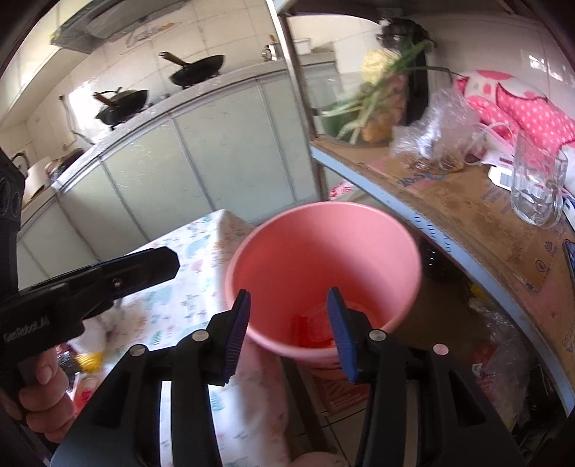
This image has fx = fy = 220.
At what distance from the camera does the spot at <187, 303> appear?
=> The spot at <187, 303> sits about 26.0 cm away.
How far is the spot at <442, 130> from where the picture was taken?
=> 20.3 cm.
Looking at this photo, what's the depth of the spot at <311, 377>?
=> Depth: 34.9 cm.
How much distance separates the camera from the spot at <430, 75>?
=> I'd say 34.6 cm.
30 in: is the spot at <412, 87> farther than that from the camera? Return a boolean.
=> false
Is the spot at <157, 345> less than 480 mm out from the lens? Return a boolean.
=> true
